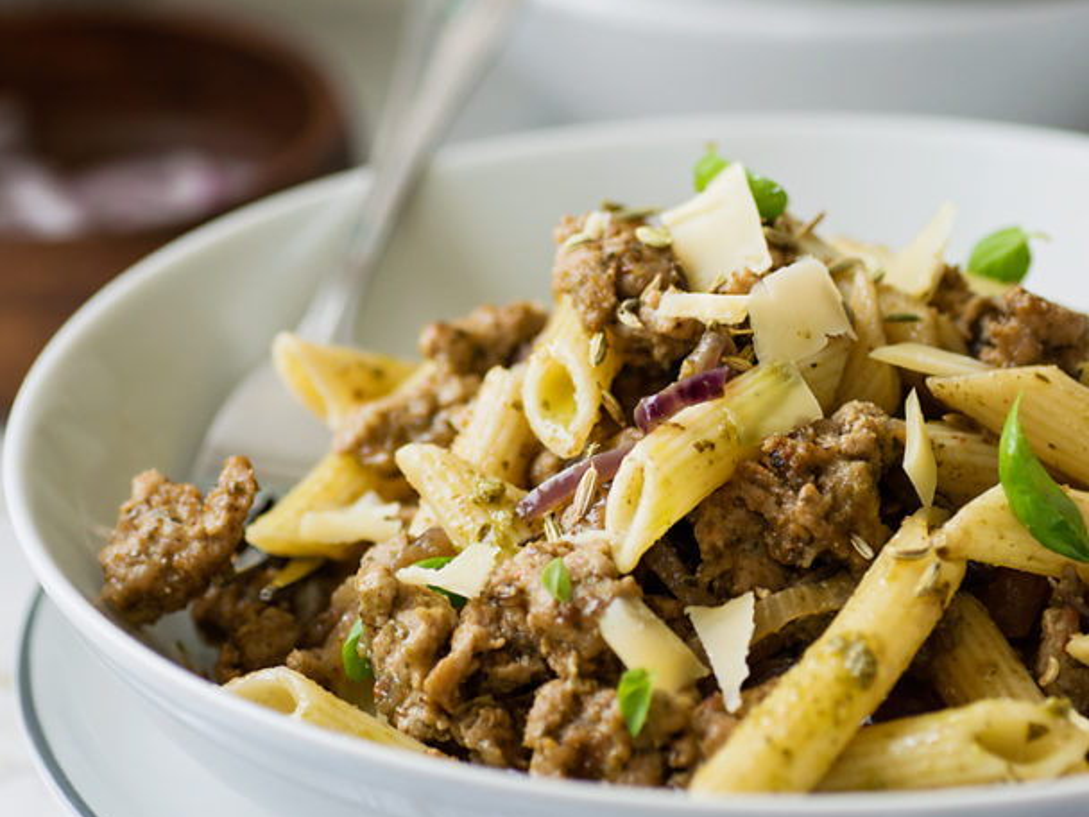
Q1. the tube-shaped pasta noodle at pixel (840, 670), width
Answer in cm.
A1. 1.3

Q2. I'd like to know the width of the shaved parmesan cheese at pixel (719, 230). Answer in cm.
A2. 1.7

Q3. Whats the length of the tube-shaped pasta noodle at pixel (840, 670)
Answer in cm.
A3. 4.8

